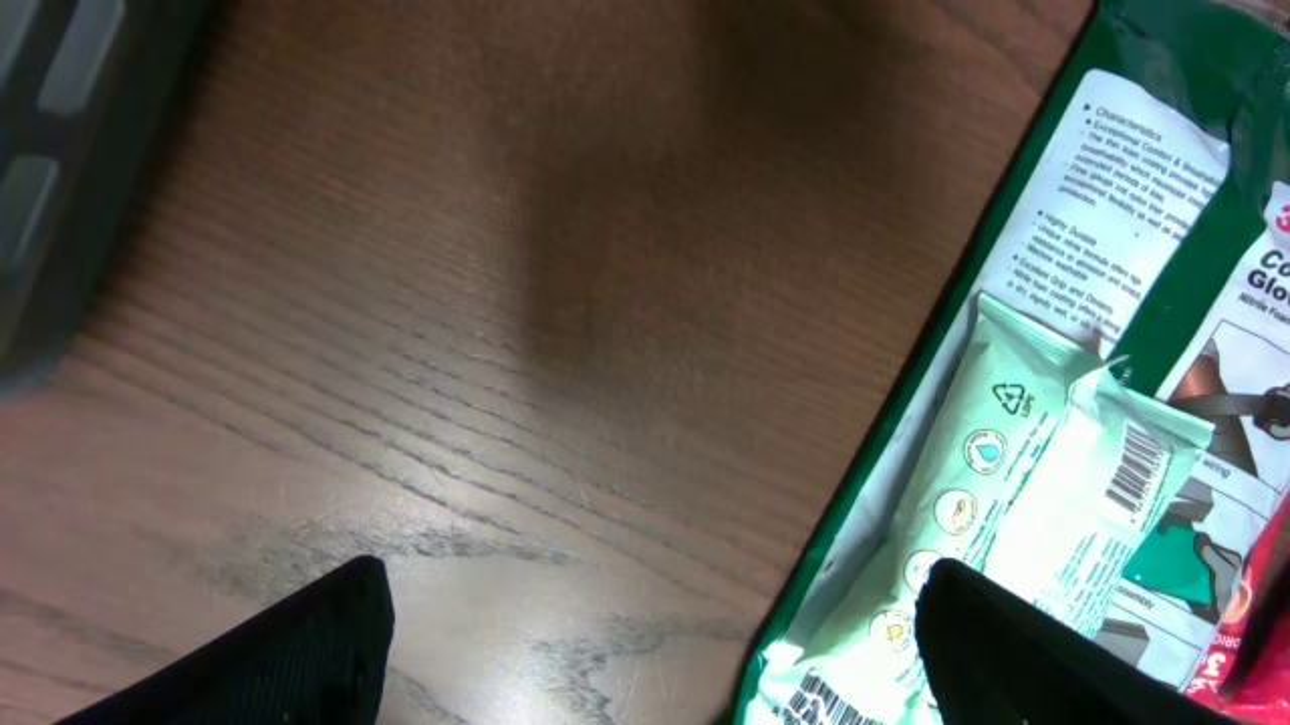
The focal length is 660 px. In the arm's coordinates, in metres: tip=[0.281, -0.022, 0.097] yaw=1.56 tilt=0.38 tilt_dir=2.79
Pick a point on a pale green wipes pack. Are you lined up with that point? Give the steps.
Pale green wipes pack: at (1059, 454)
Going straight down, the gripper lands at: (599, 439)
Error right in the picture ≈ 0.129 m
Error up in the picture ≈ 0.000 m
Picture right, in the arm's axes = (cos(yaw), sin(yaw)) = (cos(1.56), sin(1.56)) = (0.011, 1.000)
Picture up, in the arm's axes = (-sin(yaw), cos(yaw)) = (-1.000, 0.011)
Move = error right × picture right + error up × picture up = 0.129 × (0.011, 1.000) + 0.000 × (-1.000, 0.011) = (0.001, 0.129) m
Goal = tip + move = (0.281, -0.022) + (0.001, 0.129) = (0.282, 0.107) m
Distance to move = √(0.001² + 0.129²) = 0.129 m
Lined up (within 0.02 m)? 0.129 ≥ 0.02, so no
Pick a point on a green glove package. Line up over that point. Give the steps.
Green glove package: at (1131, 248)
Going straight down, the gripper lands at: (599, 439)
Error right in the picture ≈ 0.161 m
Error up in the picture ≈ 0.061 m
Picture right, in the arm's axes = (cos(yaw), sin(yaw)) = (cos(1.56), sin(1.56)) = (0.011, 1.000)
Picture up, in the arm's axes = (-sin(yaw), cos(yaw)) = (-1.000, 0.011)
Move = error right × picture right + error up × picture up = 0.161 × (0.011, 1.000) + 0.061 × (-1.000, 0.011) = (-0.059, 0.162) m
Goal = tip + move = (0.281, -0.022) + (-0.059, 0.162) = (0.222, 0.140) m
Distance to move = √((-0.059)² + 0.162²) = 0.172 m
Lined up before the move (within 0.02 m)? 0.172 ≥ 0.02, so no
